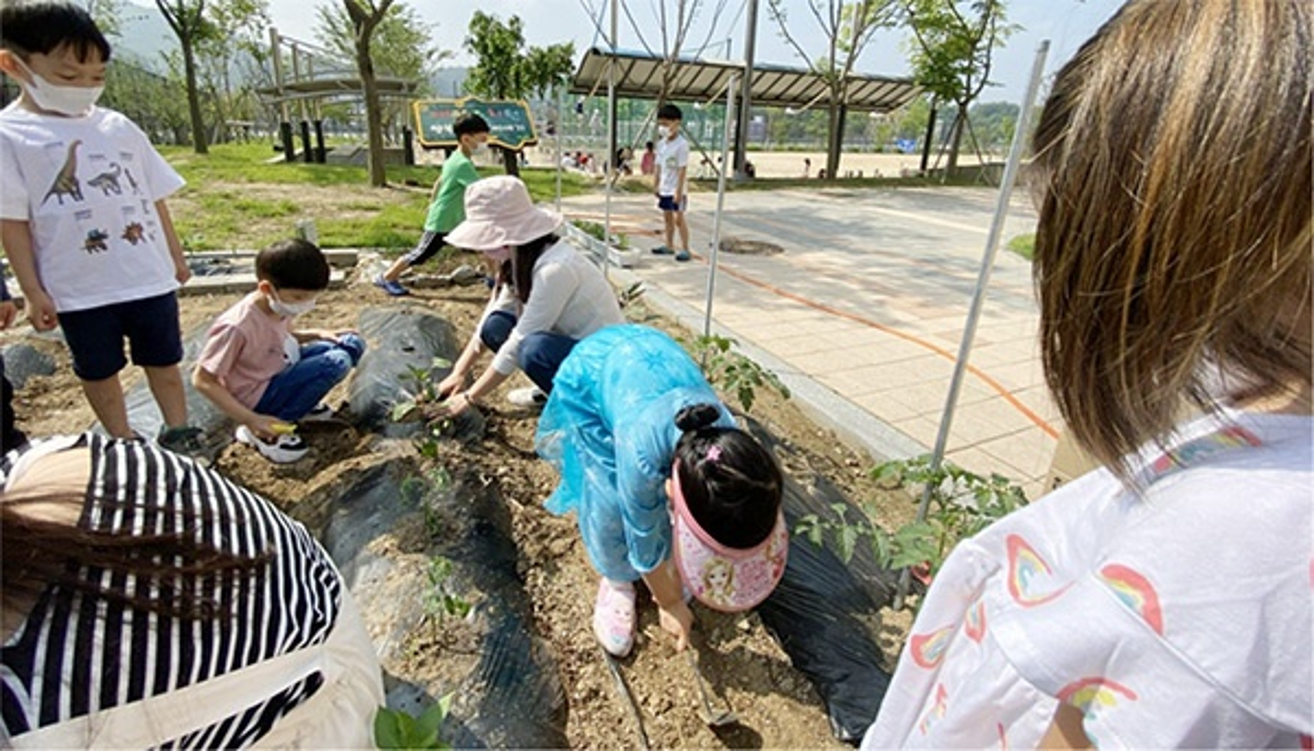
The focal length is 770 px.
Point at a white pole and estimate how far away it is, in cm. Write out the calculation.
Location: (982, 290)
Endpoints: (898, 605), (1047, 40)
Span in the image = sqrt((1047 - 898)**2 + (605 - 40)**2) = 584 px
True span ~ 98.0 cm
Distance from the camera = focal length * true span / span in the image = 770 * 98.0 / 584 = 129.2 cm
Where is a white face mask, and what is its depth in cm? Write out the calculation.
Location: (62, 95)
Endpoints: (29, 86), (95, 104)
Span in the image = sqrt((95 - 29)**2 + (104 - 86)**2) = 68 px
True span ~ 13.0 cm
Distance from the camera = focal length * true span / span in the image = 770 * 13.0 / 68 = 147.2 cm
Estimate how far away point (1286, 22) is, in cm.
54.0
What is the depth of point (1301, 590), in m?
0.53
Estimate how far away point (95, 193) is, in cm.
154.1
